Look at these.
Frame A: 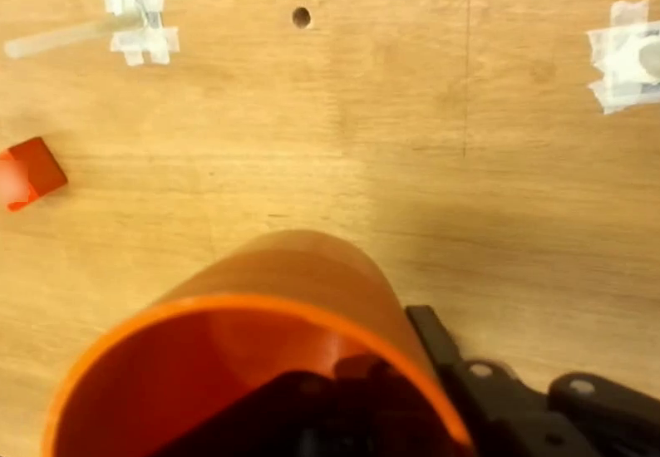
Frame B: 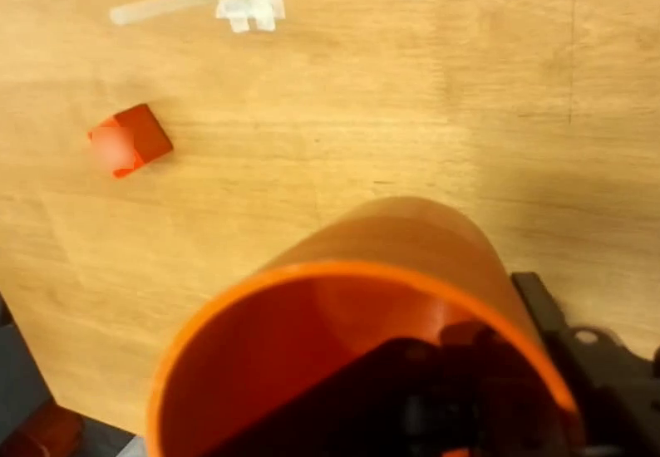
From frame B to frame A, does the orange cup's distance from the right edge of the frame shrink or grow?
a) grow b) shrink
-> a)
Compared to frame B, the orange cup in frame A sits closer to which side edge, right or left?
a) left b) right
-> a)
